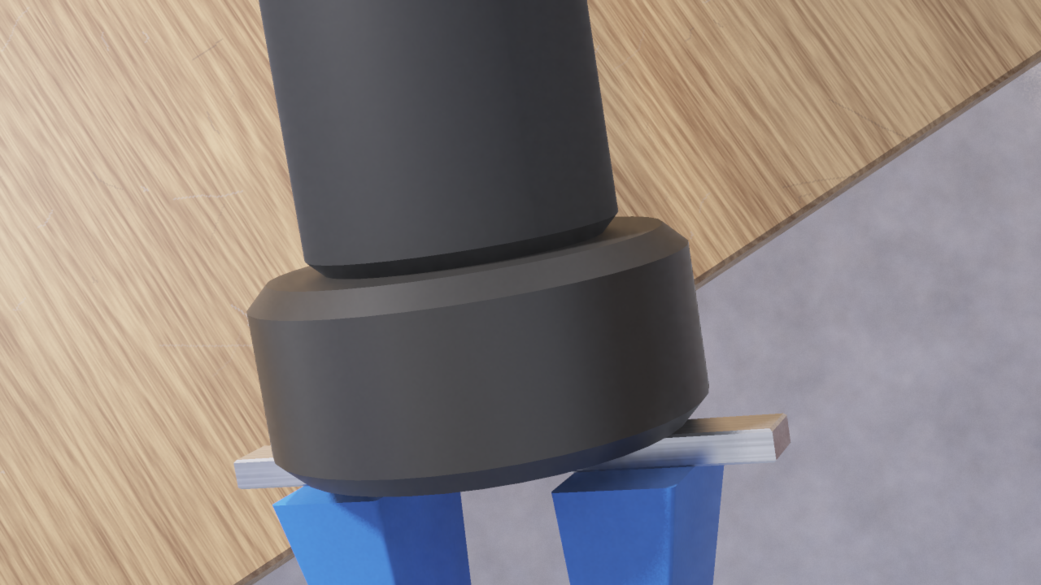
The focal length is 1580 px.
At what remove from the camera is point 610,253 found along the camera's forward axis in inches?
10.27

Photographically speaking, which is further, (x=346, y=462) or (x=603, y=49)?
(x=603, y=49)

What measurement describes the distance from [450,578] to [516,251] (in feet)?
0.258

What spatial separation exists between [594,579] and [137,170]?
37.5 centimetres

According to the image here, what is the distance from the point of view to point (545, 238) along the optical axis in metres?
0.265

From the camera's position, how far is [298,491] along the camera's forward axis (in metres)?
0.302

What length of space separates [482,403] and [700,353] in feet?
0.159

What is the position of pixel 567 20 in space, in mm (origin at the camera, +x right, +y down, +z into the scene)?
(8, -46, 268)

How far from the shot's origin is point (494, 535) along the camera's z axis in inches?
51.06

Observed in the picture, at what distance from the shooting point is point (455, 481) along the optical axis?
0.255 metres

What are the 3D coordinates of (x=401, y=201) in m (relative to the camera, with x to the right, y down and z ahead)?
(-0.020, -0.015, 0.260)

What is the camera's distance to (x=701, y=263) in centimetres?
59.2

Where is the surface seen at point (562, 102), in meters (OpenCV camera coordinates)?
(0.007, -0.032, 0.266)

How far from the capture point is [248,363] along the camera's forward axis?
588 millimetres

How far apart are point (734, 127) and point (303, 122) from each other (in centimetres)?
35.3

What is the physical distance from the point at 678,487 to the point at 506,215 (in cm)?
5.4

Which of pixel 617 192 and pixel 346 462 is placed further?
pixel 617 192

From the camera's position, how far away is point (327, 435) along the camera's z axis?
10.29 inches

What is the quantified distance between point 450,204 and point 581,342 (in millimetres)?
31

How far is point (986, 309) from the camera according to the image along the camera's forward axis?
52.01 inches

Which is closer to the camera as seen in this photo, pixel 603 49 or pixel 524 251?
pixel 524 251
